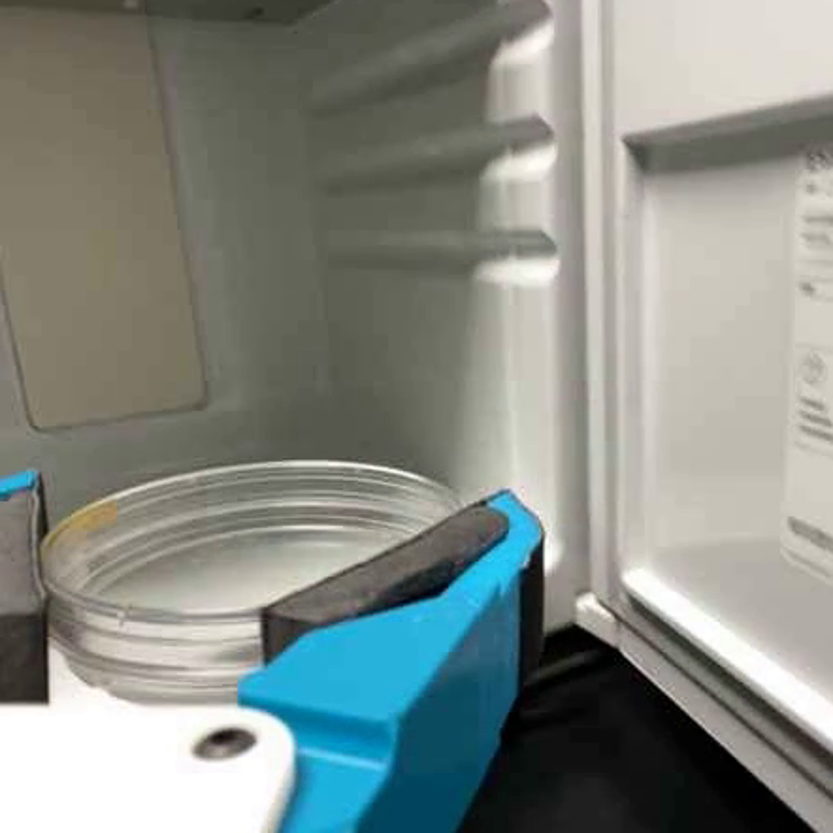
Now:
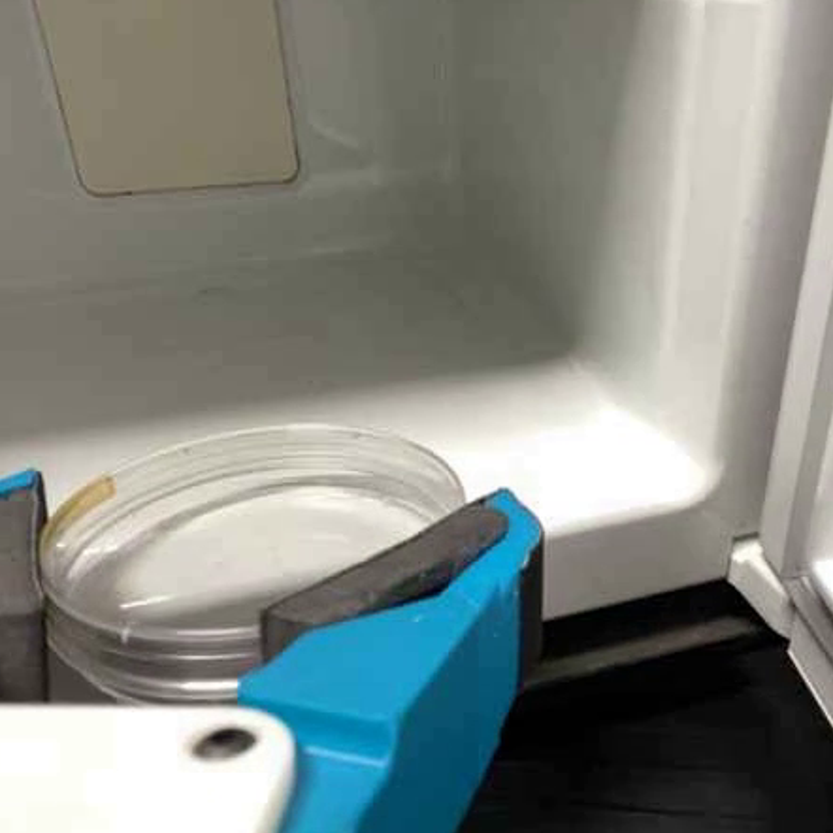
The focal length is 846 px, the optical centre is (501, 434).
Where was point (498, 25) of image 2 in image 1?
[358, 285]
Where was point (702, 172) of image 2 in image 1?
[521, 369]
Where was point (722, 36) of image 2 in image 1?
[521, 296]
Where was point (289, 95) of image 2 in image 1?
[199, 341]
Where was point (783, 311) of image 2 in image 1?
[581, 443]
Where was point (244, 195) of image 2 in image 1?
[163, 417]
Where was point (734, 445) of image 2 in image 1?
[566, 530]
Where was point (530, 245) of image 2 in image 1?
[398, 430]
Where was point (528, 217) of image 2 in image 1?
[394, 411]
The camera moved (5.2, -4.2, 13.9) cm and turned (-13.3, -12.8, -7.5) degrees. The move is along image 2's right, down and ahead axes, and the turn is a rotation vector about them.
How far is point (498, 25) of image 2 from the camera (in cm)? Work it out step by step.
In image 1: (358, 285)
Lens distortion: small
Corrected for the turn = (358, 285) rotated by (13.3, 12.8, 7.5) degrees = (581, 66)
Parallax in x = 581 - 498 = 83 px
Pixels from centre = 581 - 501 = 80 px
Depth = (focal length * move right - pixels from centre * move ahead) / parallax = (846 * 5.2 - 80 * 13.9) / 83 = (4399.2 - 1112) / 83 = 3287.2 / 83 = 39.6 cm
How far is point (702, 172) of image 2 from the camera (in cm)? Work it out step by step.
In image 1: (521, 369)
Lens distortion: small
Corrected for the turn = (521, 369) rotated by (13.3, 12.8, 7.5) degrees = (743, 175)
Parallax in x = 743 - 702 = 41 px
Pixels from centre = 743 - 501 = 242 px
Depth = (focal length * move right - pixels from centre * move ahead) / parallax = (846 * 5.2 - 242 * 13.9) / 41 = (4399.2 - 3363.8) / 41 = 1035.4 / 41 = 25.3 cm
